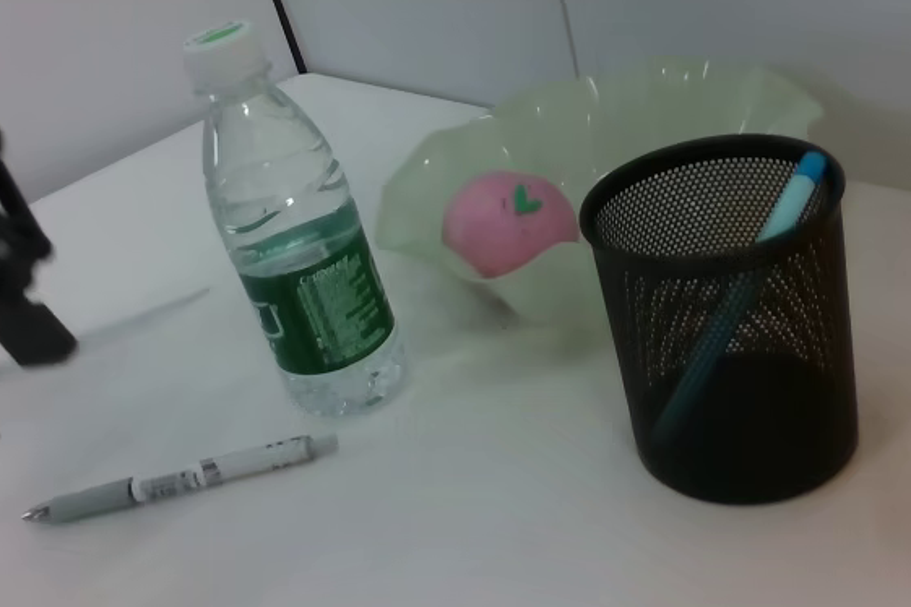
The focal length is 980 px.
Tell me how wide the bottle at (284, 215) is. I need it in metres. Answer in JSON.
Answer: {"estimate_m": 0.057}
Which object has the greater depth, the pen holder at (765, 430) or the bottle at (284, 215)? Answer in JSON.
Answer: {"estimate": "bottle"}
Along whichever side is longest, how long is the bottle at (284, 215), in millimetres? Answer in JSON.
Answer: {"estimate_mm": 181}
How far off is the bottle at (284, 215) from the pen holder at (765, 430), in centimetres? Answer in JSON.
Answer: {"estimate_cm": 20.1}
